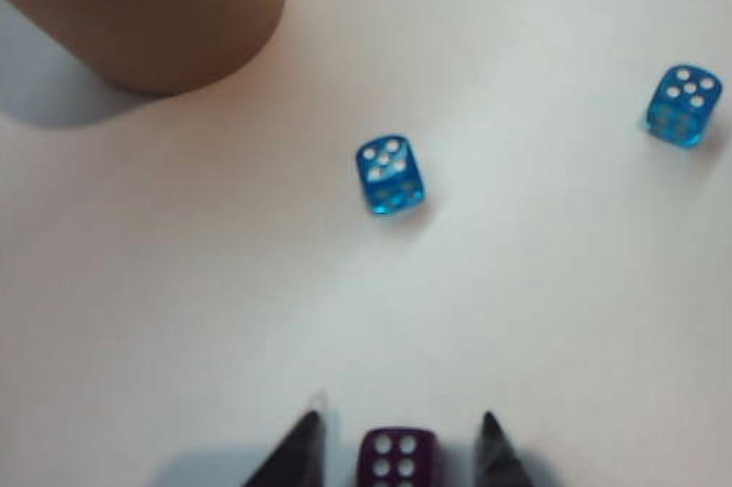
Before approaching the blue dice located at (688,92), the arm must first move 5 cm right and 3 cm up.
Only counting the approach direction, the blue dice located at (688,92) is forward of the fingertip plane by 6 cm.
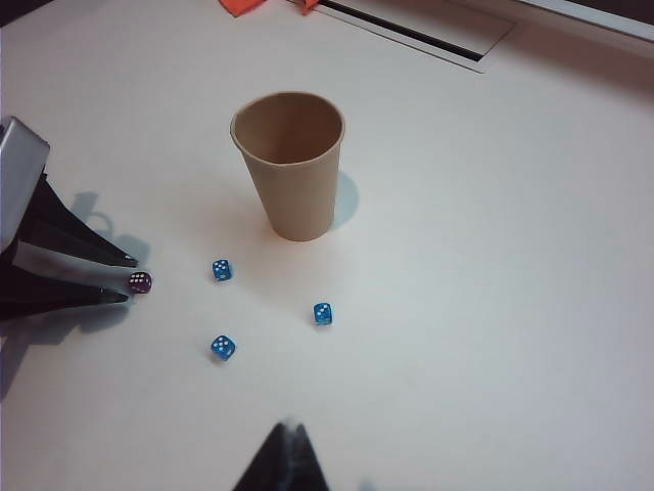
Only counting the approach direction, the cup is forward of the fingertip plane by 28 cm.
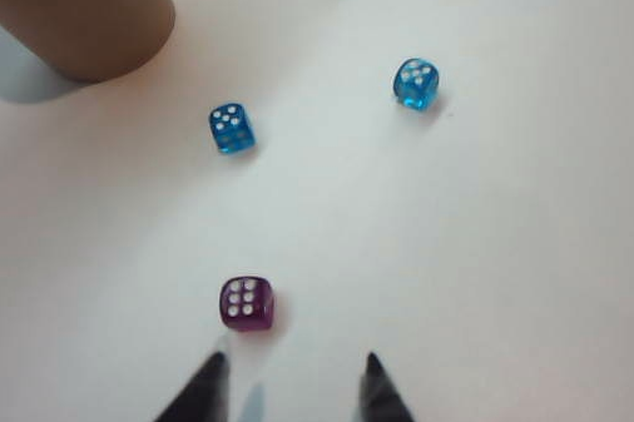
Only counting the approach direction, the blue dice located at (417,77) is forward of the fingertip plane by 10 cm.
